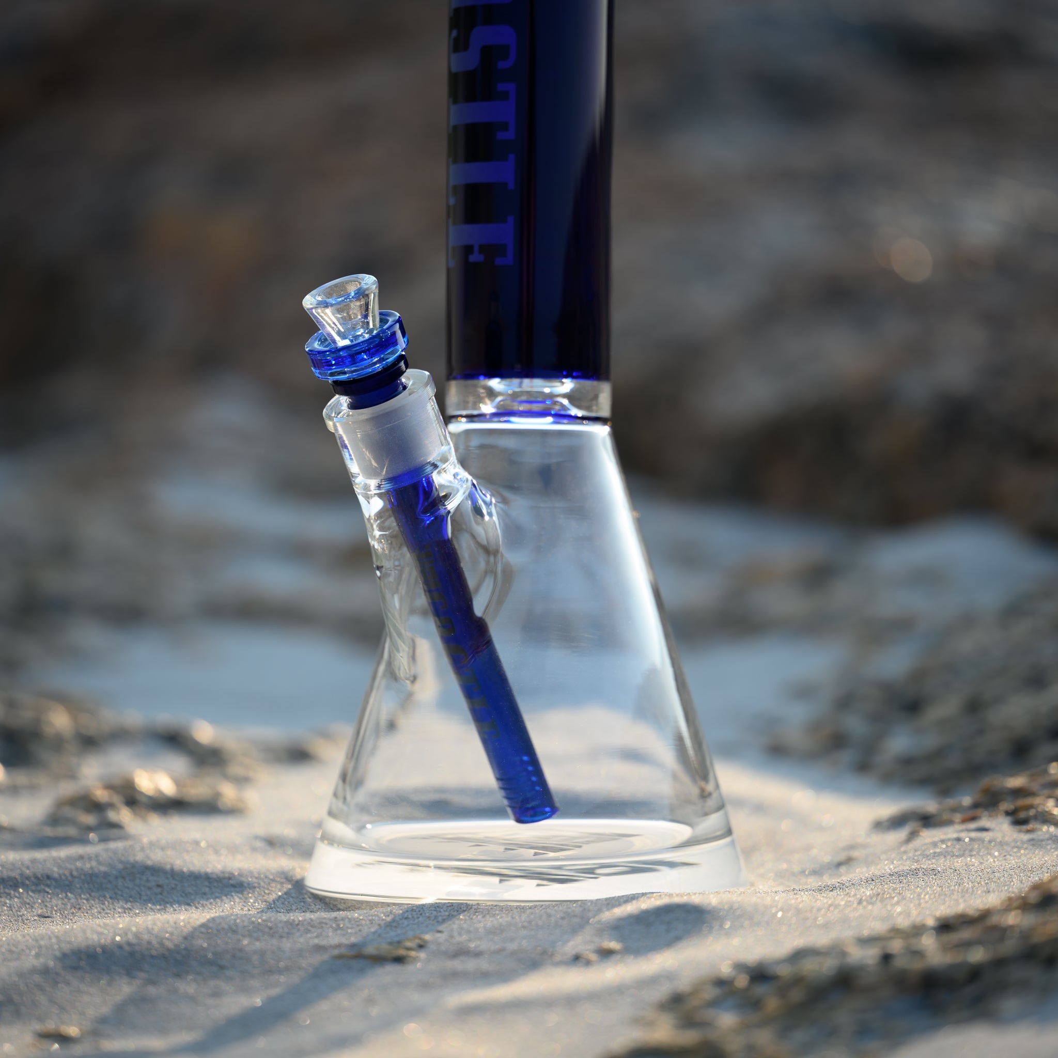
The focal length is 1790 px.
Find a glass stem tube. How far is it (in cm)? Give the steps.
Position in the image: (471, 652)
Opposite edges: (407, 487), (538, 820)
Apparent span = sqrt((538 - 407)**2 + (820 - 487)**2) = 358 px
Actual span ~ 10.5 cm
Depth = focal length * actual span / apparent span = 1790 * 10.5 / 358 = 52.5 cm
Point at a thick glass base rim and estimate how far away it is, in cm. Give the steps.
Position in the image: (524, 878)
Opposite edges: (305, 882), (743, 872)
Apparent span = sqrt((743 - 305)**2 + (882 - 872)**2) = 438 px
Actual span ~ 12.9 cm
Depth = focal length * actual span / apparent span = 1790 * 12.9 / 438 = 52.7 cm
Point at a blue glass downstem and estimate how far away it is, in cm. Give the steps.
Position in the image: (425, 520)
Opposite edges: (337, 283), (535, 821)
Apparent span = sqrt((535 - 337)**2 + (821 - 283)**2) = 573 px
Actual span ~ 16.7 cm
Depth = focal length * actual span / apparent span = 1790 * 16.7 / 573 = 52.2 cm
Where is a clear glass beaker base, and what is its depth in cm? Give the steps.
Position in the image: (522, 862)
Opposite edges: (309, 866), (741, 859)
Apparent span = sqrt((741 - 309)**2 + (866 - 859)**2) = 432 px
Actual span ~ 12.7 cm
Depth = focal length * actual span / apparent span = 1790 * 12.7 / 432 = 52.6 cm
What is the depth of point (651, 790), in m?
0.536
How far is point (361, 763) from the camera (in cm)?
55.2
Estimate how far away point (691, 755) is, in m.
0.551
